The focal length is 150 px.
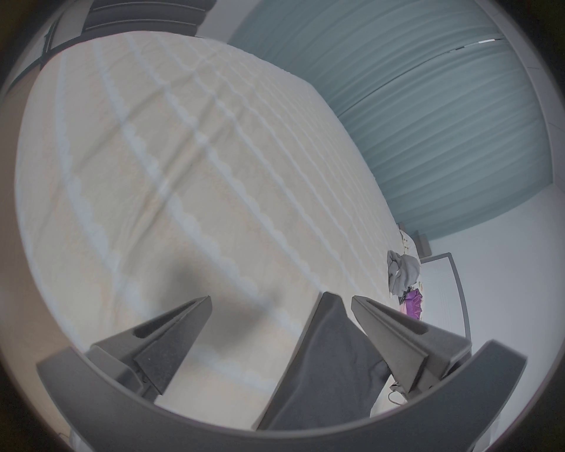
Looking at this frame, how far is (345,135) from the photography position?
2.810 ft

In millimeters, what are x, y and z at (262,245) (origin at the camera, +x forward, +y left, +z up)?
(182, 24, -24)

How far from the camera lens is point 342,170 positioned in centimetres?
49.1

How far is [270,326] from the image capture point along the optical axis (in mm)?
152

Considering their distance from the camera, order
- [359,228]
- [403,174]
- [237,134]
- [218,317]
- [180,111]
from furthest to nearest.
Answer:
[403,174] > [359,228] > [237,134] > [180,111] > [218,317]

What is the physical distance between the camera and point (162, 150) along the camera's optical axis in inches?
5.02

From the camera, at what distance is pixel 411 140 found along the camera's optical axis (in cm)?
98.3

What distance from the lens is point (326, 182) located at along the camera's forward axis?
360 millimetres

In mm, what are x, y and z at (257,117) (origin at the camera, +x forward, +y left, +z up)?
(258, 49, 212)

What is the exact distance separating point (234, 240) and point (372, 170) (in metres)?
1.61

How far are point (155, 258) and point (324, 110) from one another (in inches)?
40.13

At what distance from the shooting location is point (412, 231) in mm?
1466

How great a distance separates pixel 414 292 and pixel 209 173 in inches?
36.96

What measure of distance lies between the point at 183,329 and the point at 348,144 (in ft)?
3.32

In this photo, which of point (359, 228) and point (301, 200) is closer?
point (301, 200)

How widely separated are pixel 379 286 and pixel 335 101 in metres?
1.50

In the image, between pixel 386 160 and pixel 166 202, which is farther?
pixel 386 160

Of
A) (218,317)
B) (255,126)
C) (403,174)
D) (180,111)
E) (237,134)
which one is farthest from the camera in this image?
(403,174)

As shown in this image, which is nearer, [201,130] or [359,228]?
[201,130]

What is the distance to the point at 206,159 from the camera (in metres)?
0.16

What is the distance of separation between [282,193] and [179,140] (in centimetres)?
16.0

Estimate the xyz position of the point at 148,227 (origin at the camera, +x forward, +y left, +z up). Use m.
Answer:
(0.105, 0.115, -0.001)

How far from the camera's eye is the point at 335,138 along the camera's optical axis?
608mm
